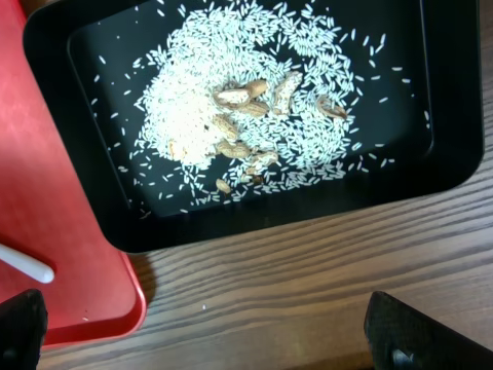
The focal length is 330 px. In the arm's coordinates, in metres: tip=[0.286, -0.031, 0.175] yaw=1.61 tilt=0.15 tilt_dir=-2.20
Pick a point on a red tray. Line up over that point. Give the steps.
Red tray: pixel (6, 181)
Spot straight below the gripper: (232, 154)
Error right in the image ≈ -0.208 m
Error up in the image ≈ -0.036 m
Image right, in the arm's axes = (cos(yaw), sin(yaw)) = (cos(1.61), sin(1.61)) = (-0.039, 0.999)
Image up, in the arm's axes = (-sin(yaw), cos(yaw)) = (-0.999, -0.039)
Move = error right × image right + error up × image up = -0.208 × (-0.039, 0.999) + (-0.036) × (-0.999, -0.039) = (0.044, -0.206) m
Target = tip + move = (0.286, -0.031) + (0.044, -0.206) = (0.330, -0.237) m
Length of the move = √(0.044² + (-0.206)²) = 0.211 m
Lined up already (within 0.02 m)? 0.211 ≥ 0.02, so no
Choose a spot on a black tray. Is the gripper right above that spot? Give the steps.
Black tray: pixel (430, 27)
Spot straight below the gripper: (232, 154)
Error right in the image ≈ 0.125 m
Error up in the image ≈ 0.090 m
Image right, in the arm's axes = (cos(yaw), sin(yaw)) = (cos(1.61), sin(1.61)) = (-0.039, 0.999)
Image up, in the arm's axes = (-sin(yaw), cos(yaw)) = (-0.999, -0.039)
Move = error right × image right + error up × image up = 0.125 × (-0.039, 0.999) + 0.090 × (-0.999, -0.039) = (-0.095, 0.121) m
Target = tip + move = (0.286, -0.031) + (-0.095, 0.121) = (0.191, 0.090) m
Length of the move = √((-0.095)² + 0.121²) = 0.154 m
Lined up (within 0.02 m)? 0.154 ≥ 0.02, so no
